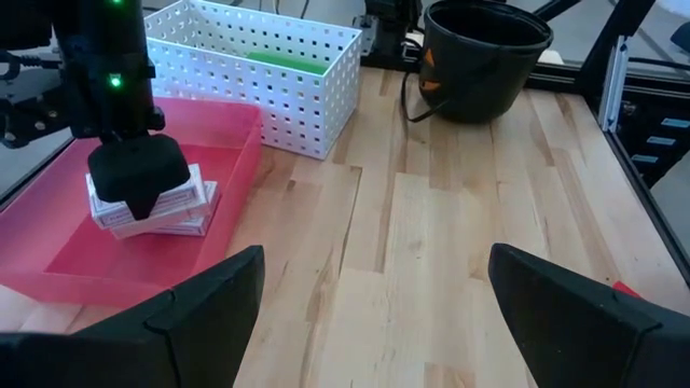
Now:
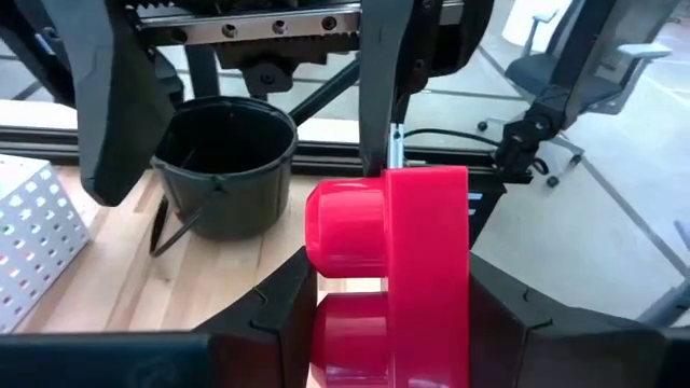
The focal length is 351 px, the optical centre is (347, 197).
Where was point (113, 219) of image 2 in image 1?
[366, 98]
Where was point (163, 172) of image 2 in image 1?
[449, 45]
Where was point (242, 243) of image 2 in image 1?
[473, 126]
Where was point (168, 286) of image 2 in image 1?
[425, 146]
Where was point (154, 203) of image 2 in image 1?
[394, 90]
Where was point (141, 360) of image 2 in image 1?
on the gripper
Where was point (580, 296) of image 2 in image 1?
out of view
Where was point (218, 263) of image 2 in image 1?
[459, 137]
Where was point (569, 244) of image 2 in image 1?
out of view
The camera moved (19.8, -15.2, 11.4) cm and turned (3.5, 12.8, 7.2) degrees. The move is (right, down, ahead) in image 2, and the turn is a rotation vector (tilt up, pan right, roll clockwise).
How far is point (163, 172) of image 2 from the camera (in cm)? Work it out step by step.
Same point in image 1: (449, 45)
Lens distortion: small
Without the rotation = (449, 45) rotated by (-3.5, -12.8, -7.2) degrees = (349, 68)
Parallax in x = 349 − 163 = 186 px
Pixels from centre = 349 − 347 = 2 px
Depth = (focal length × move right − pixels from centre × move ahead) / parallax = (351 × 19.8 − 2 × 11.4) / 186 = (6949.8 − 22.8) / 186 = 6927 / 186 = 37.2 cm
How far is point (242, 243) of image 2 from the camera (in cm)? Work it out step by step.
Same point in image 1: (473, 126)
Lens distortion: small
Without the rotation = (473, 126) rotated by (-3.5, -12.8, -7.2) degrees = (381, 142)
Parallax in x = 381 − 242 = 139 px
Pixels from centre = 381 − 347 = 34 px
Depth = (focal length × move right − pixels from centre × move ahead) / parallax = (351 × 19.8 − 34 × 11.4) / 139 = (6949.8 − 387.6) / 139 = 6562.2 / 139 = 47.2 cm
